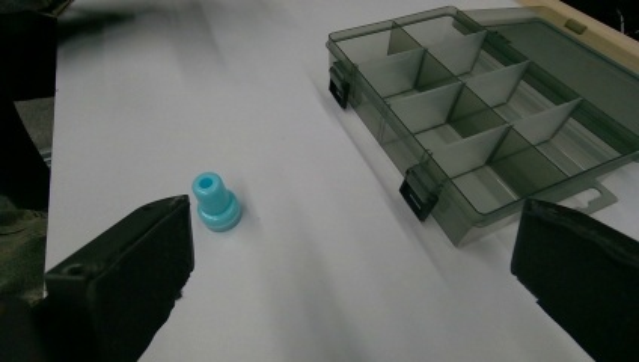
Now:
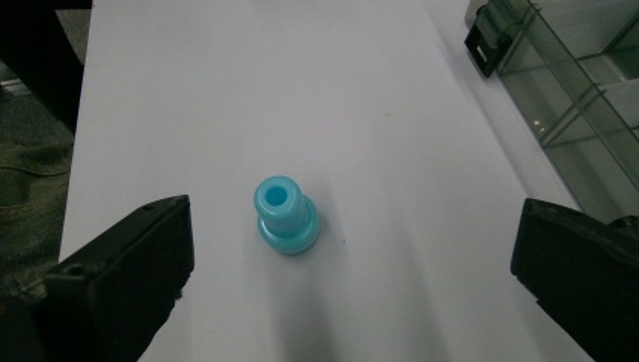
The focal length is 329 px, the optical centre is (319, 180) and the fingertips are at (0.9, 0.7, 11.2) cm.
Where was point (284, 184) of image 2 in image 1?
[211, 176]
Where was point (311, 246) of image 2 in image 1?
[234, 224]
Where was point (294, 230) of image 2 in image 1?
[220, 208]
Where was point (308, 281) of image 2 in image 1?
[233, 246]
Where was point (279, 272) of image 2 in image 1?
[211, 245]
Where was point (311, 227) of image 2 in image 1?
[233, 207]
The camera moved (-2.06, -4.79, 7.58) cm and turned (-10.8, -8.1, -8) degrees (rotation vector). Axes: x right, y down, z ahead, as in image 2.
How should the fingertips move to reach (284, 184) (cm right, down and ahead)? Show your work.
Same point in image 1: (211, 176)
Lens distortion: small
Without the rotation = (211, 176) rotated by (10.8, 8.1, 8) degrees = (264, 103)
Disparity in y = 103 − 184 = -81 px
Pixels from centre = 103 − 180 = -77 px
Depth = (focal length × move down − pixels from centre × move ahead) ÷ disparity = (329 × (-4.79) − (-77) × 7.58) ÷ (-81) = (-1575.91 − (-583.66)) ÷ (-81) = -992.25 ÷ (-81) = 12.2 cm
Right of the camera = (x − centre x) × depth ÷ focal length = (284 − 319) × 12.2 ÷ 329 = -1.3 cm
Down from the camera = (y − centre y) × depth ÷ focal length = (184 − 180) × 12.2 ÷ 329 = 0.1 cm
Offset = (right, down, depth) − fingertips = (-1.3, 0.1, 12.2) − (0.9, 0.7, 11.2) = (-2.2, -0.6, 1.0) cm
Between the fingers? maybe
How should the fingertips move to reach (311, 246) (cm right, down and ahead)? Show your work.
Same point in image 1: (234, 224)
Lens distortion: small
Without the rotation = (234, 224) rotated by (10.8, 8.1, 8) degrees = (282, 153)
Disparity in y = 153 − 246 = -93 px
Pixels from centre = 153 − 180 = -27 px
Depth = (focal length × move down − pixels from centre × move ahead) ÷ disparity = (329 × (-4.79) − (-27) × 7.58) ÷ (-93) = (-1575.91 − (-204.66)) ÷ (-93) = -1371.25 ÷ (-93) = 14.7 cm
Right of the camera = (x − centre x) × depth ÷ focal length = (311 − 319) × 14.7 ÷ 329 = -0.4 cm
Down from the camera = (y − centre y) × depth ÷ focal length = (246 − 180) × 14.7 ÷ 329 = 2.9 cm
Offset = (right, down, depth) − fingertips = (-0.4, 2.9, 14.7) − (0.9, 0.7, 11.2) = (-1.3, 2.2, 3.5) cm
Between the fingers? no
